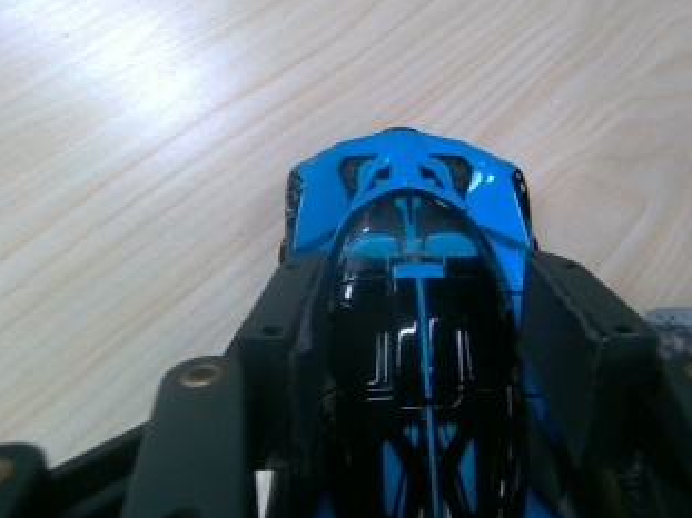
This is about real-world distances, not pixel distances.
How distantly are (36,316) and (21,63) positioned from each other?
0.116 meters

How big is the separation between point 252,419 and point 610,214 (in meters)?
0.139

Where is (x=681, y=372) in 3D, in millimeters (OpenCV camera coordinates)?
(45, 15, 61)

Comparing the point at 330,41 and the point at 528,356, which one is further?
the point at 330,41

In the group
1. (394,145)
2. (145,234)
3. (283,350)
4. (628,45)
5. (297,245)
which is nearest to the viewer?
(283,350)

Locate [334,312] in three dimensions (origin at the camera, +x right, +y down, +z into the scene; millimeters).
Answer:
(-2, 10, 93)

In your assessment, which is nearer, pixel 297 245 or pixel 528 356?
pixel 528 356

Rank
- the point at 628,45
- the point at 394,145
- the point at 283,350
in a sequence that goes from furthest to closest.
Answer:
the point at 628,45 > the point at 394,145 > the point at 283,350

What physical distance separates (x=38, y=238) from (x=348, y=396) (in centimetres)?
12.4

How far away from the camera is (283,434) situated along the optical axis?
0.238 feet

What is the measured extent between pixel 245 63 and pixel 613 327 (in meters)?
0.177

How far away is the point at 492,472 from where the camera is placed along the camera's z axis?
0.258ft

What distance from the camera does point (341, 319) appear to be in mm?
92

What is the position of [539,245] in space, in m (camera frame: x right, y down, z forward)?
(0.061, -0.004, 0.148)

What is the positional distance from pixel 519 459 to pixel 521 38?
18.2 centimetres

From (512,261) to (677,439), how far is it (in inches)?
2.06

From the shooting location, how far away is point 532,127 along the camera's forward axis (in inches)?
6.85

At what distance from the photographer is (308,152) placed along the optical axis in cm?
17.2

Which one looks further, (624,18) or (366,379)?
(624,18)

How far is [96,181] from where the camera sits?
6.62 inches

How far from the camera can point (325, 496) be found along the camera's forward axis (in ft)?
0.267

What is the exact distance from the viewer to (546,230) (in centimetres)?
15.2

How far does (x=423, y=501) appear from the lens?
7.6cm
